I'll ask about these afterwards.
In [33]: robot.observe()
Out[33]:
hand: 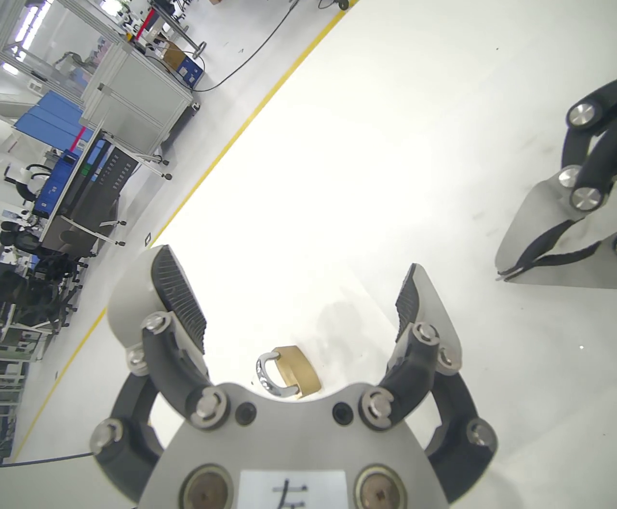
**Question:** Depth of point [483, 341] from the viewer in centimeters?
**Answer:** ~14.9 cm

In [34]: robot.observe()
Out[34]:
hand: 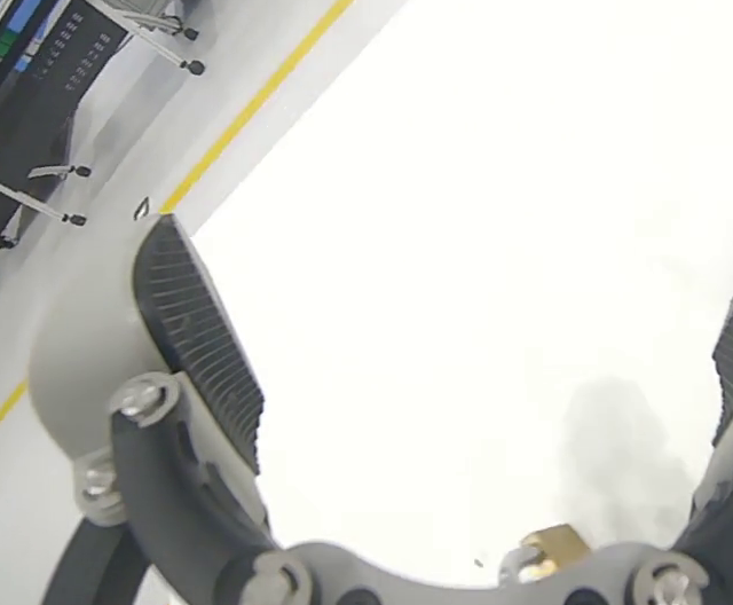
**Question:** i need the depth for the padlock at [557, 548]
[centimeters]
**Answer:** ~20.1 cm

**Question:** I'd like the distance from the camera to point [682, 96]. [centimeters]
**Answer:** ~22.0 cm

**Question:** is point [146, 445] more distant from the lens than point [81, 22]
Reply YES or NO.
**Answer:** NO

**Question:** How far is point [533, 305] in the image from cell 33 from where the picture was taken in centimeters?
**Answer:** ~13.9 cm

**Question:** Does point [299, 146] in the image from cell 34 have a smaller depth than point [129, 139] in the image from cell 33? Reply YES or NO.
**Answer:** YES

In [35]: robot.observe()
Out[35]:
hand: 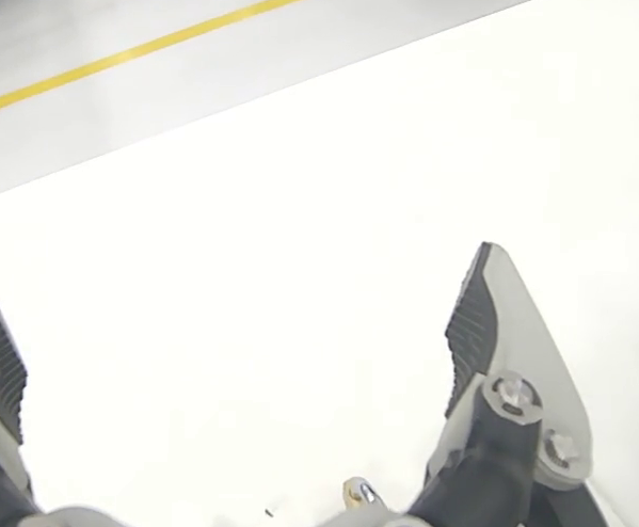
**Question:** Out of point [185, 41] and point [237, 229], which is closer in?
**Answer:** point [237, 229]

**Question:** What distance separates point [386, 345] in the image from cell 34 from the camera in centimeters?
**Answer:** ~31.5 cm

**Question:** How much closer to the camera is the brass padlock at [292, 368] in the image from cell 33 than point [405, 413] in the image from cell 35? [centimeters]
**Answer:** 11.5 cm

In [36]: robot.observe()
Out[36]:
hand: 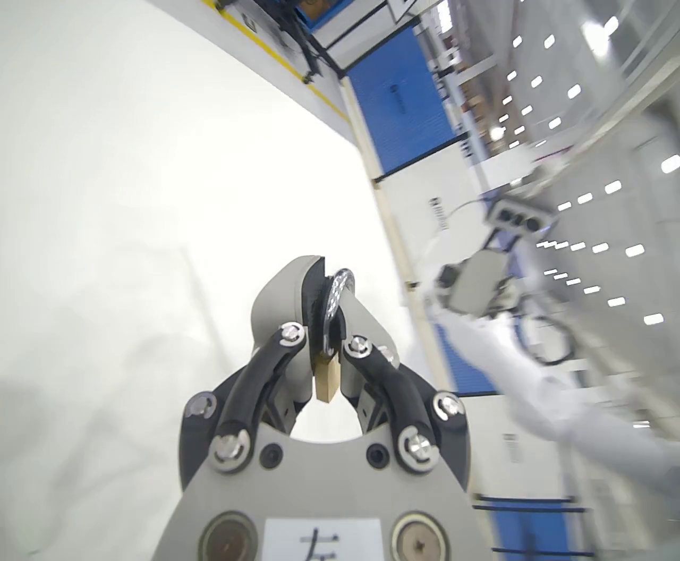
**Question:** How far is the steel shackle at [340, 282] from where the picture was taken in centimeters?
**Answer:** ~11.9 cm

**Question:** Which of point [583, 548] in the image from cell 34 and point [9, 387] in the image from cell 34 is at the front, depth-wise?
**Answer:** point [583, 548] in the image from cell 34

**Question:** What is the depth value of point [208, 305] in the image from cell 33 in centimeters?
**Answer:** ~31.6 cm

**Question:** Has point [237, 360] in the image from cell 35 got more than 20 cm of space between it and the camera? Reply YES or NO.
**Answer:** YES

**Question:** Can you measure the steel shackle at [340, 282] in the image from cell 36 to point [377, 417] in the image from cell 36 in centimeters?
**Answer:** ~6.0 cm

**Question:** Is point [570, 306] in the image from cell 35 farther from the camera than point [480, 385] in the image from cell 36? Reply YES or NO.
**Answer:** NO

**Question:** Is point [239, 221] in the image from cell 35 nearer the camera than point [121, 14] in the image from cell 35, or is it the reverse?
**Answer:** point [239, 221] in the image from cell 35

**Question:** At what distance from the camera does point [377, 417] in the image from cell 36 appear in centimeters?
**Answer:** ~7.9 cm

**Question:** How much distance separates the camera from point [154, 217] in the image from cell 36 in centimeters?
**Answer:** ~20.7 cm

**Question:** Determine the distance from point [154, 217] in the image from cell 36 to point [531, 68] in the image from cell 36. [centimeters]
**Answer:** ~612.7 cm

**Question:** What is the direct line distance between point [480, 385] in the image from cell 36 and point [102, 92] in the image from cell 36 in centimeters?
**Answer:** ~384.4 cm

